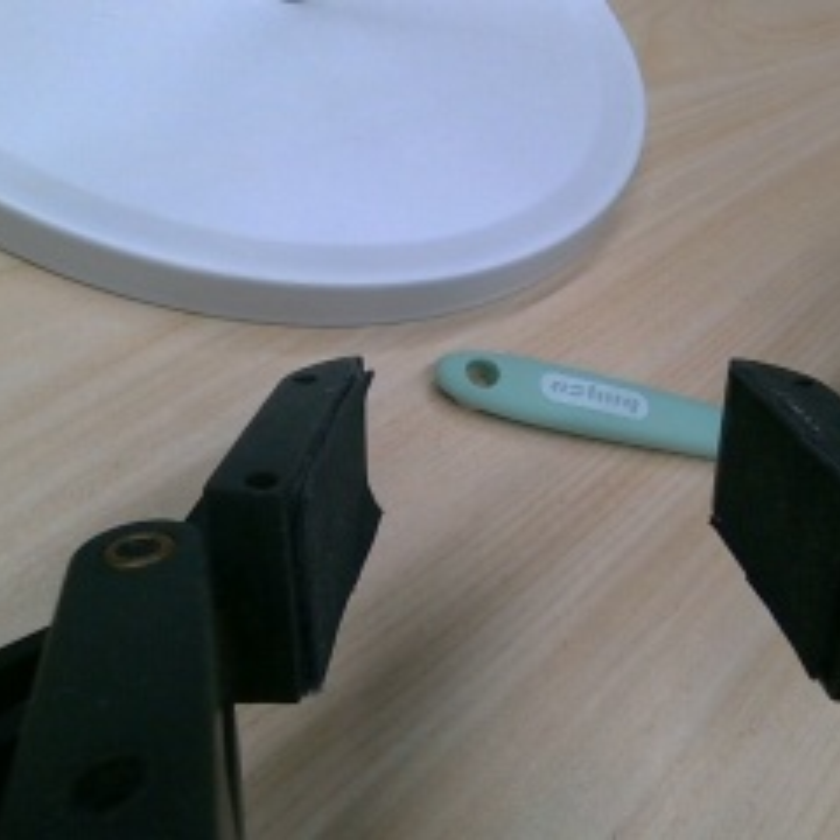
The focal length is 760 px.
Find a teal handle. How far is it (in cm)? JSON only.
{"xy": [544, 393], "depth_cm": 15.6}
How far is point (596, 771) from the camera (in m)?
0.127
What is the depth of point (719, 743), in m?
0.137
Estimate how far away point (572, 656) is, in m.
0.137
